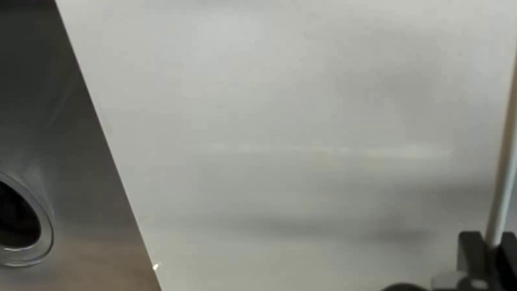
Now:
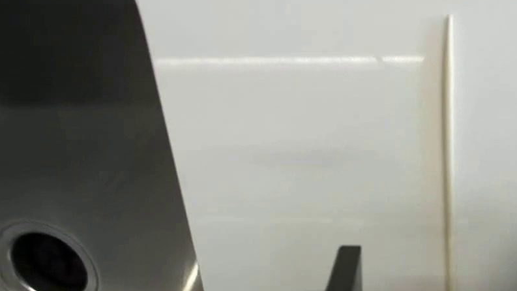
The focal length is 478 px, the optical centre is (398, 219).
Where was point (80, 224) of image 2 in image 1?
[22, 164]
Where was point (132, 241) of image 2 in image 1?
[87, 186]
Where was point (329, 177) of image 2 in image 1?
[322, 121]
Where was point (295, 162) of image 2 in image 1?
[270, 98]
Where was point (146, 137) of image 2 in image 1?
hidden
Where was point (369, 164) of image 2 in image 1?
[383, 103]
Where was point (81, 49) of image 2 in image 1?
out of view
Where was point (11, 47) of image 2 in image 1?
out of view
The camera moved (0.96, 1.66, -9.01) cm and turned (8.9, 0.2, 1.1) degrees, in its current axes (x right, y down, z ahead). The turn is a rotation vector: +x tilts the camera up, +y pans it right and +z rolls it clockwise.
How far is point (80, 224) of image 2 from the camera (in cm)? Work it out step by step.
Match in image 1: (22, 164)
Lens distortion: small
With the camera's turn undone = (22, 164) rotated by (-8.9, -0.2, -1.1) degrees = (21, 246)
Parallax in x = 21 - 80 = -59 px
Pixels from centre = 21 - 398 = -377 px
Depth = (focal length · move right - pixels from centre · move ahead) / parallax = (478 · 0.96 - (-377) · (-9.01)) / (-59) = (458.88 - 3396.77) / (-59) = -2937.89 / (-59) = 49.8 cm
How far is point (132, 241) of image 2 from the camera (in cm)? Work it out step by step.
Match in image 1: (87, 186)
Lens distortion: small
With the camera's turn undone = (87, 186) rotated by (-8.9, -0.2, -1.1) degrees = (84, 266)
Parallax in x = 84 - 132 = -48 px
Pixels from centre = 84 - 398 = -314 px
Depth = (focal length · move right - pixels from centre · move ahead) / parallax = (478 · 0.96 - (-314) · (-9.01)) / (-48) = (458.88 - 2829.14) / (-48) = -2370.26 / (-48) = 49.4 cm
